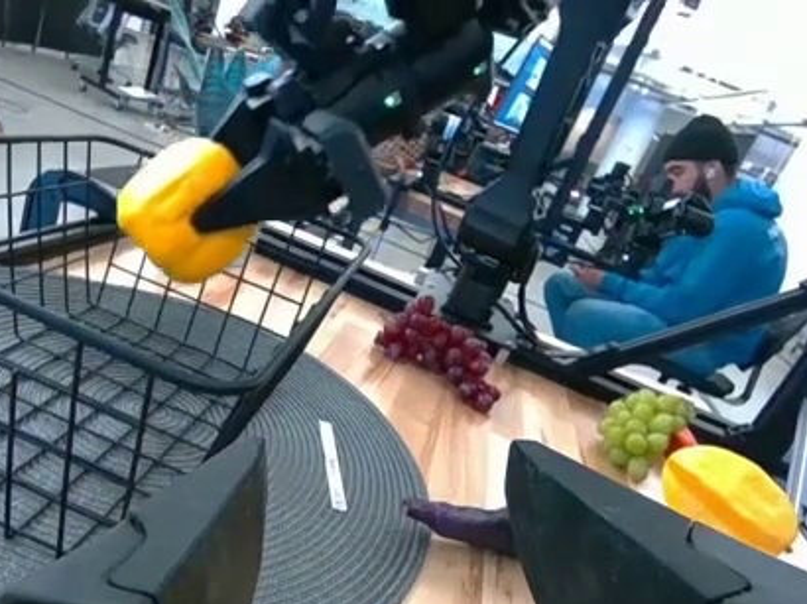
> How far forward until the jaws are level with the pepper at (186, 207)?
approx. 8.7 inches
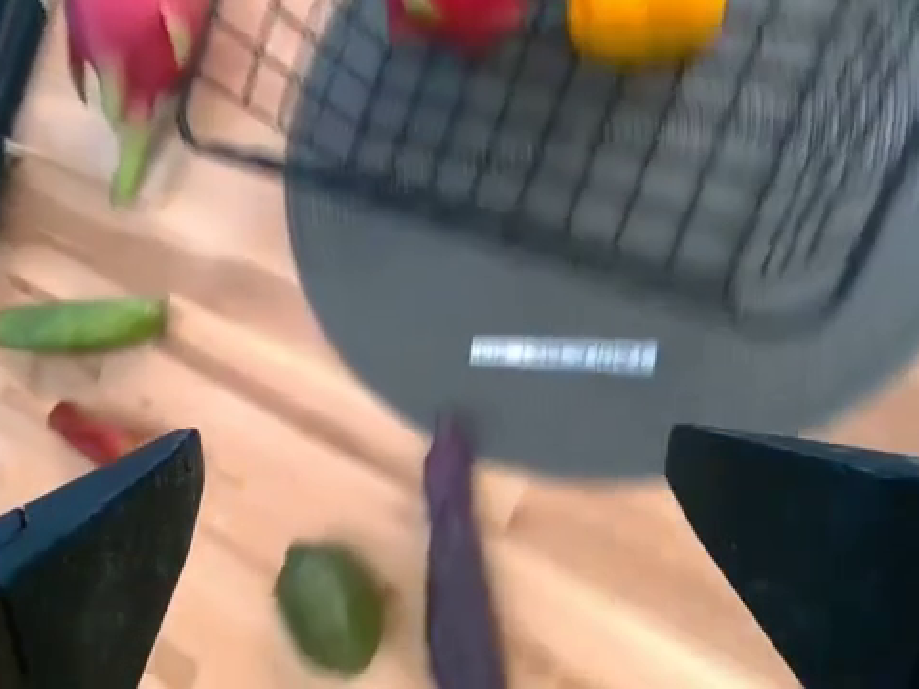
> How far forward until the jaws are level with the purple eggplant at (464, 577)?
approx. 6.7 inches
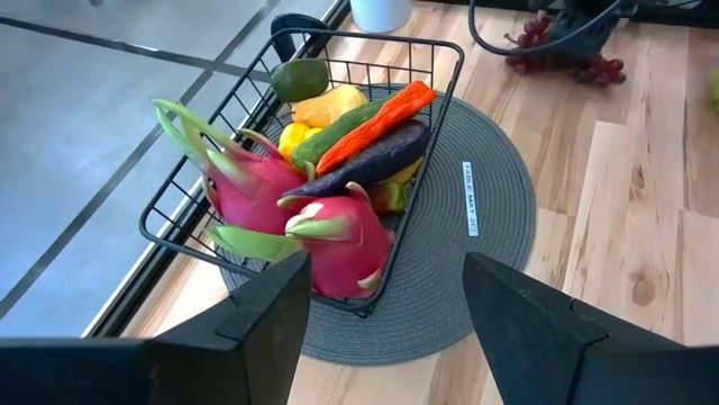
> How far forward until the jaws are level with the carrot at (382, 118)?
approx. 10.4 inches
